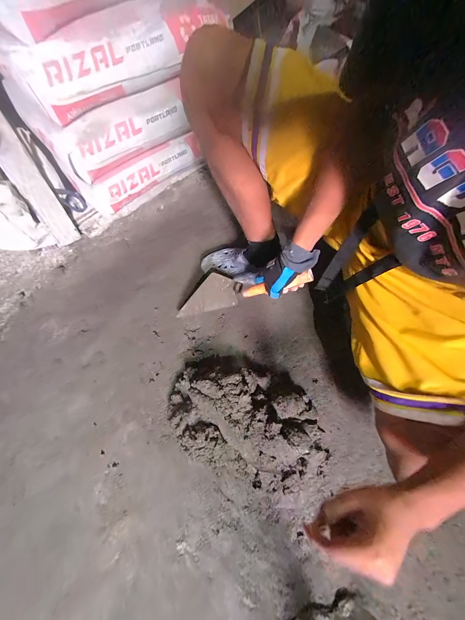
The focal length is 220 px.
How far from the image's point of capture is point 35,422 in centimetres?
52.9

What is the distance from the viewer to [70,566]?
41.8cm

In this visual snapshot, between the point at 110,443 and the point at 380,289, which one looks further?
the point at 110,443

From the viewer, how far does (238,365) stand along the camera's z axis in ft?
1.886

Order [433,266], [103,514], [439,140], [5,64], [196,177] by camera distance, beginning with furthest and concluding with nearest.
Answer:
[196,177]
[5,64]
[103,514]
[433,266]
[439,140]

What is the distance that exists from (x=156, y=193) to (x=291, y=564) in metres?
1.075

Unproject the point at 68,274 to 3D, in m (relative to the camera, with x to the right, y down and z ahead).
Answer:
(-0.504, -0.111, 0.700)

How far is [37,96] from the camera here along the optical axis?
19.56 inches

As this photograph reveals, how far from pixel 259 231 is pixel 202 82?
0.276m

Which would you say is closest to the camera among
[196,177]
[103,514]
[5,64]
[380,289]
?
[380,289]

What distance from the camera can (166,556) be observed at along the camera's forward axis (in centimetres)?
42.4

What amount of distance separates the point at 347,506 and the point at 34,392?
692 mm

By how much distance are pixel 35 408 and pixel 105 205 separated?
1.978 feet

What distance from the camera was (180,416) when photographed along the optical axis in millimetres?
484

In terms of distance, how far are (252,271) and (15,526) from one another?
28.65 inches

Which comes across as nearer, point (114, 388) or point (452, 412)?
point (452, 412)

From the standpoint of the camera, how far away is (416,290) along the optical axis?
338 millimetres

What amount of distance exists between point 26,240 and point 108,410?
0.586m

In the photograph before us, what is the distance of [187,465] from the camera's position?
488 millimetres

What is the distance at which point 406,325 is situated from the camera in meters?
0.337

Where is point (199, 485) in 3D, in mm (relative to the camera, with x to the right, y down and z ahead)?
(-69, 372, 478)

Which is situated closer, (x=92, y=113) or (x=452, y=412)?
(x=452, y=412)

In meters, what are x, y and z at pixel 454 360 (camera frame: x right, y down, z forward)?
(0.303, 0.068, 0.301)
